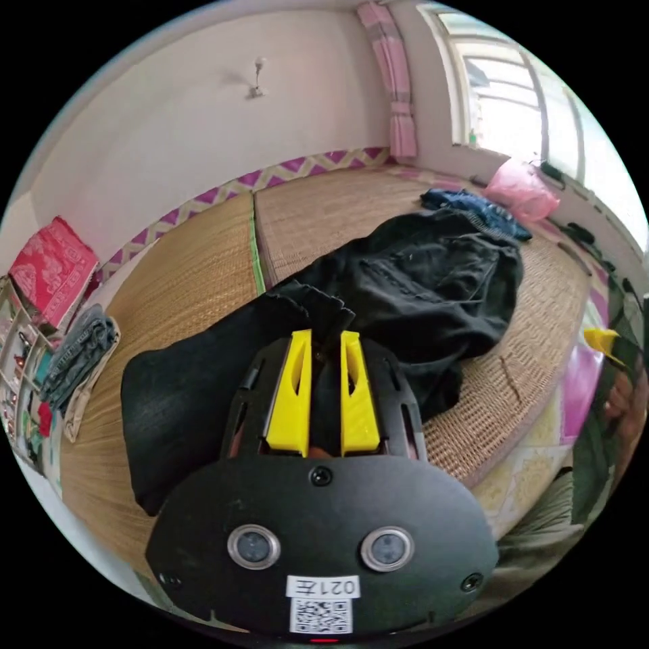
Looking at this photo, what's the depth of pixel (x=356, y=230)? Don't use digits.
Eighteen inches.
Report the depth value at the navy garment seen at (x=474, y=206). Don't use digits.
Sixteen inches.
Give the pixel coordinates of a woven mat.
(x=203, y=271)
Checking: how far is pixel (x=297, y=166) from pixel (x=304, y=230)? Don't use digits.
Sixty inches.
